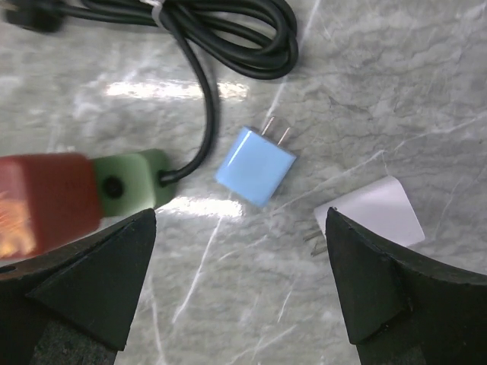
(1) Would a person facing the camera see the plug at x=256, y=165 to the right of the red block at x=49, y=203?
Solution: no
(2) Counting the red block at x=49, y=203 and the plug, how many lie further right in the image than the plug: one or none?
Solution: none
